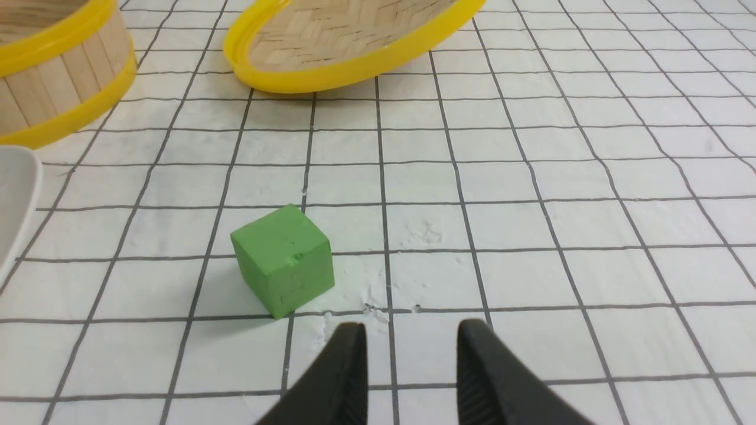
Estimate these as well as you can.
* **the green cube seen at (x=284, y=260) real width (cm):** 4.6
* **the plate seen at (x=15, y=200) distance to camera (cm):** 29.1
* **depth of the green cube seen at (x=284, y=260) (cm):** 24.2
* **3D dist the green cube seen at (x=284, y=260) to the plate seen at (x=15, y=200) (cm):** 16.5
